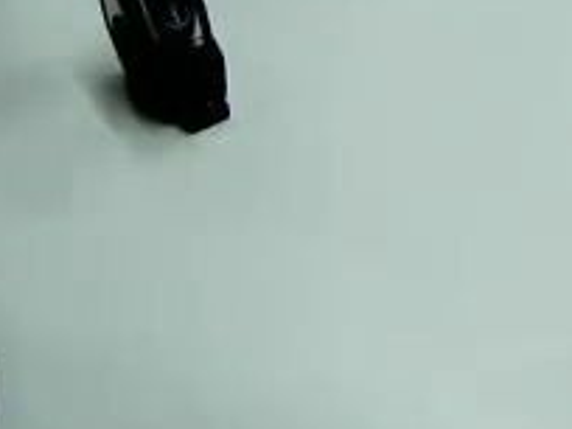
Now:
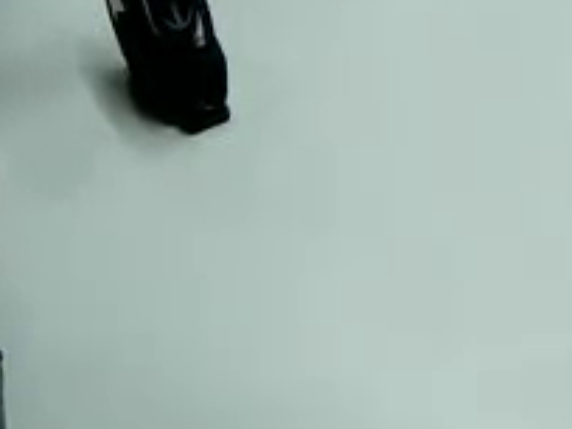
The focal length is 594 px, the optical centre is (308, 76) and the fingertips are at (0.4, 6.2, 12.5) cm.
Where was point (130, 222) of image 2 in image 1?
[134, 222]
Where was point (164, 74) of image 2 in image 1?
[161, 75]
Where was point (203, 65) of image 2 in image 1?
[201, 65]
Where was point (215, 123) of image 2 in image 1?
[215, 121]
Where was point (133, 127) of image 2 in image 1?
[130, 129]
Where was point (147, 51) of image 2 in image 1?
[144, 54]
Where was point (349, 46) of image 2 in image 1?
[343, 43]
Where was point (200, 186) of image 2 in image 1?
[198, 187]
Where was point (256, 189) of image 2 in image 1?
[254, 189]
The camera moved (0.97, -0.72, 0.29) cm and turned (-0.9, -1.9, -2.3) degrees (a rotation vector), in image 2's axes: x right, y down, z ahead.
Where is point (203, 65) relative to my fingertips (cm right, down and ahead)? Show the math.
Same point in image 1: (201, 65)
Lens distortion: small
Corrected for the turn = (201, 65) rotated by (0.9, 1.9, 2.3) degrees = (222, 52)
Disparity in x = 222 - 203 = 19 px
Pixels from centre = 222 - 308 = -86 px
Depth = (focal length * move right - pixels from centre * move ahead) / disparity = (594 * 0.97 - (-86) * 0.29) / 19 = (576.18 - (-24.94)) / 19 = 601.12 / 19 = 31.6 cm
Right of the camera = (x - centre x) * depth / focal length = (203 - 308) * 31.6 / 594 = -5.6 cm
Down from the camera = (y - centre y) * depth / focal length = (65 - 76) * 31.6 / 594 = -0.6 cm
From the fingertips = (right, down, depth) - fingertips = (-5.6, -0.6, 31.6) - (0.4, 6.2, 12.5) = (-6.0, -6.8, 19.1) cm
Between the fingers? no
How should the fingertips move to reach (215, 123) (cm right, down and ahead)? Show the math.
Same point in image 1: (215, 121)
Lens distortion: small
Corrected for the turn = (215, 121) rotated by (0.9, 1.9, 2.3) degrees = (234, 108)
Disparity in x = 234 - 215 = 19 px
Pixels from centre = 234 - 308 = -74 px
Depth = (focal length * move right - pixels from centre * move ahead) / disparity = (594 * 0.97 - (-74) * 0.29) / 19 = (576.18 - (-21.46)) / 19 = 597.64 / 19 = 31.5 cm
Right of the camera = (x - centre x) * depth / focal length = (215 - 308) * 31.5 / 594 = -4.9 cm
Down from the camera = (y - centre y) * depth / focal length = (123 - 76) * 31.5 / 594 = 2.5 cm
From the fingertips = (right, down, depth) - fingertips = (-4.9, 2.5, 31.5) - (0.4, 6.2, 12.5) = (-5.3, -3.7, 19.0) cm
Between the fingers? no
